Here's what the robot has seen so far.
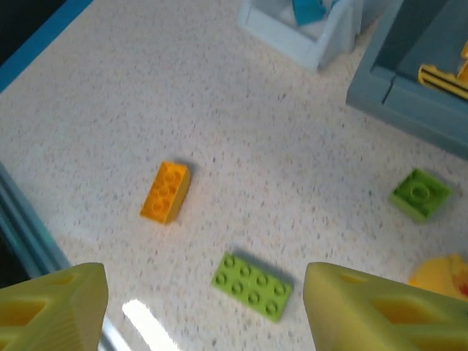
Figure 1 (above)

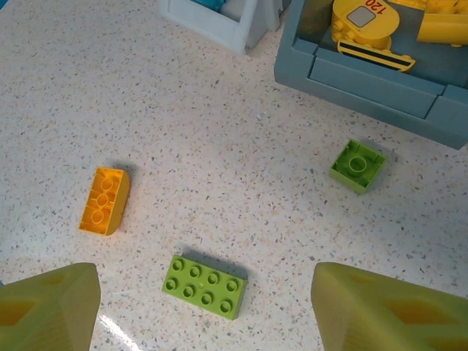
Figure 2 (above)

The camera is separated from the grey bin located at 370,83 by 25.3 cm.
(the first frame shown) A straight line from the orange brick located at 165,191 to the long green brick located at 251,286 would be 12.9 cm long.
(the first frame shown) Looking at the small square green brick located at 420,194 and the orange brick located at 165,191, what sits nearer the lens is the small square green brick.
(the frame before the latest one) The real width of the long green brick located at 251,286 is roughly 3.2 cm.
